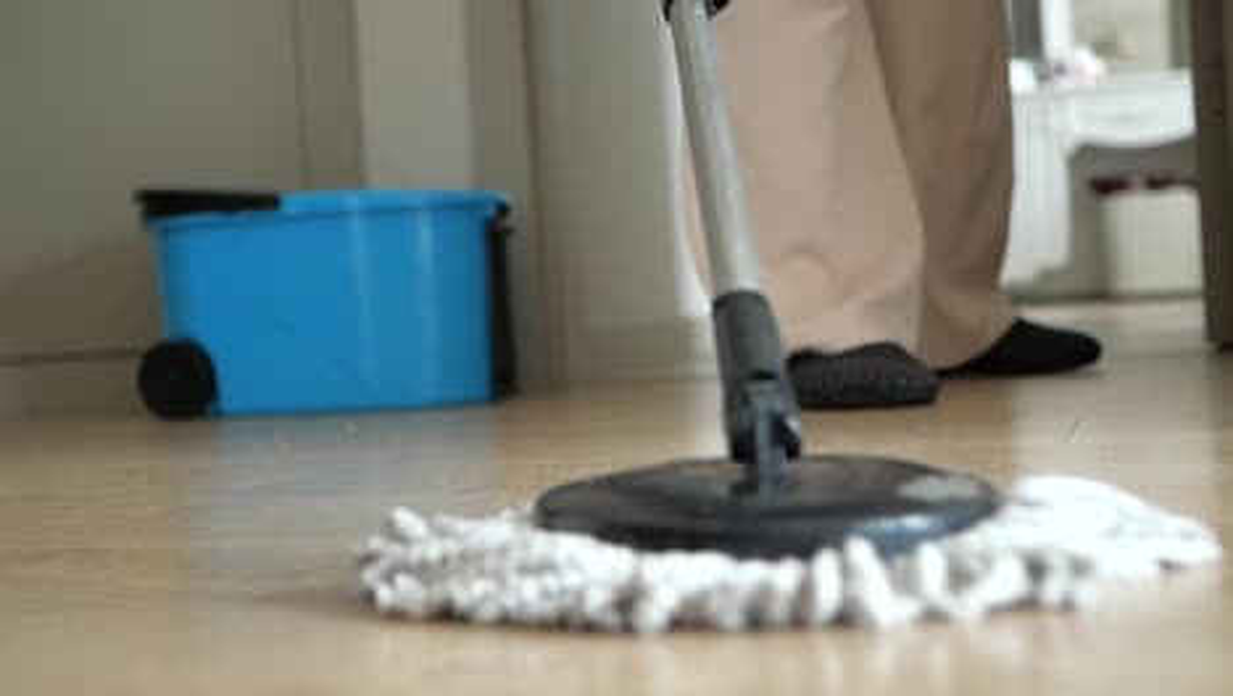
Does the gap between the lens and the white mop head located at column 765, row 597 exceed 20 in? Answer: yes
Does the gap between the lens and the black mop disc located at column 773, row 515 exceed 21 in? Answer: yes
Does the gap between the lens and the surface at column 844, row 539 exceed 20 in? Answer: yes
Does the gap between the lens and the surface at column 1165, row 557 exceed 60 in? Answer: no
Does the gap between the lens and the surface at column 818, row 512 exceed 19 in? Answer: yes
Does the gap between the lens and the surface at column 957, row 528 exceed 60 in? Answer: no
